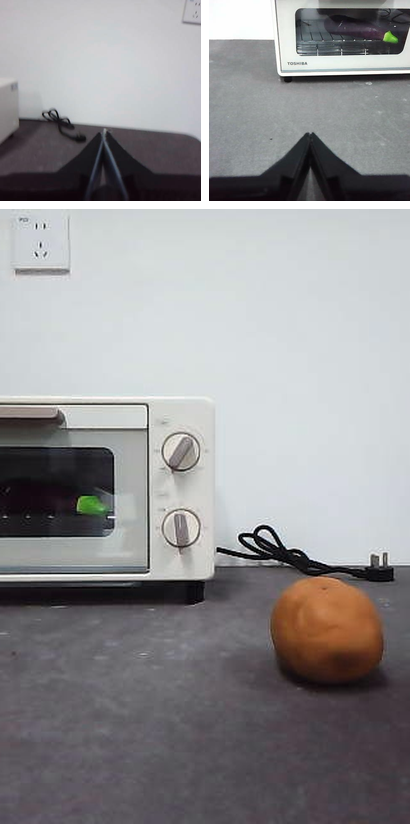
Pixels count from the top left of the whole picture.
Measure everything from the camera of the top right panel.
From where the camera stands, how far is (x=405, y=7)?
349mm

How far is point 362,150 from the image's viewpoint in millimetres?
271

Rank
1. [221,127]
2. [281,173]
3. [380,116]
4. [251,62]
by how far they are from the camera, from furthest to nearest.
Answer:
[251,62], [380,116], [221,127], [281,173]

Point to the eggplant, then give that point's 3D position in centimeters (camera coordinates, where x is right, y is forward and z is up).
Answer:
(357,30), at (9.3, 37.4, 13.7)

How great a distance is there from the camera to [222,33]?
2.315ft

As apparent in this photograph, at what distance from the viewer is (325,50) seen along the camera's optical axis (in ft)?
1.27

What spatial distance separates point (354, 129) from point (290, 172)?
23.9 cm

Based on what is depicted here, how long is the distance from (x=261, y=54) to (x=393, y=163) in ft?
1.56

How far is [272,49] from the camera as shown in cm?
62.1

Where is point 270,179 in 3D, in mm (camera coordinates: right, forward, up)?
(-12, 56, -23)

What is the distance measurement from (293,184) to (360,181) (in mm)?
30

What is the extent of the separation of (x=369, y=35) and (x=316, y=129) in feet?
0.72

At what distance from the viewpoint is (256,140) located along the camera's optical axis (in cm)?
28.7

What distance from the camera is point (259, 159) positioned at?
0.845 feet

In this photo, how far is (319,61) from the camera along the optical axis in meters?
0.40

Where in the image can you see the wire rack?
(340, 44)

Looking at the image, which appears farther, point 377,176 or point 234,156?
point 234,156

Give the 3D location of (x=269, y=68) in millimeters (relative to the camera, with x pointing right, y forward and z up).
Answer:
(-105, 498, 83)
